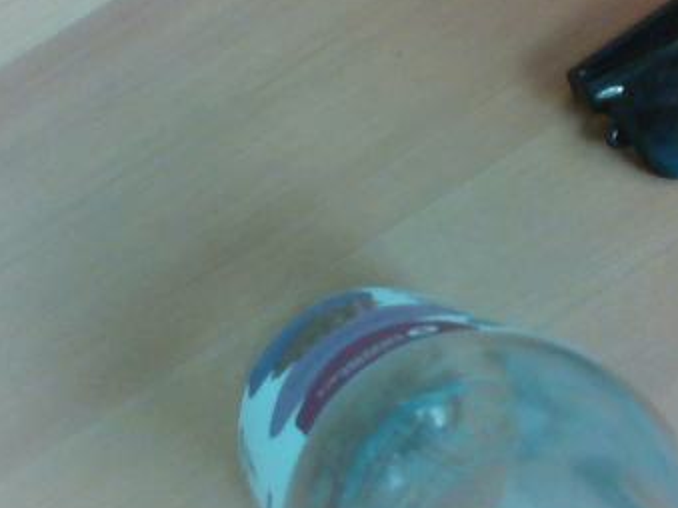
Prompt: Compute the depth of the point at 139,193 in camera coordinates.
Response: Estimated at 31.7 centimeters.

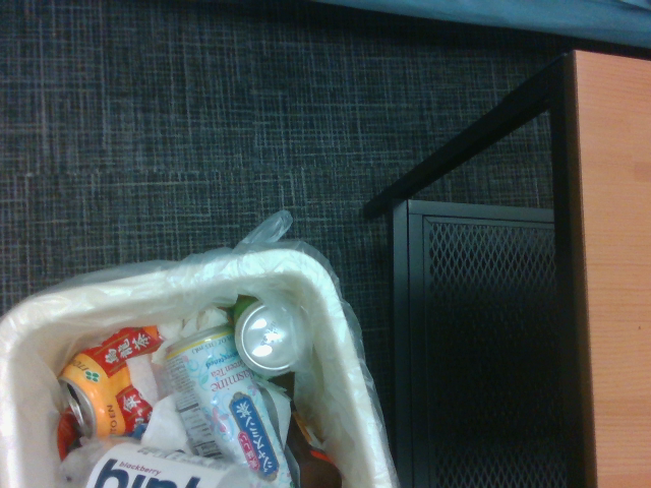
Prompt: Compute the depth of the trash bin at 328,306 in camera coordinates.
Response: Estimated at 48.7 centimeters.

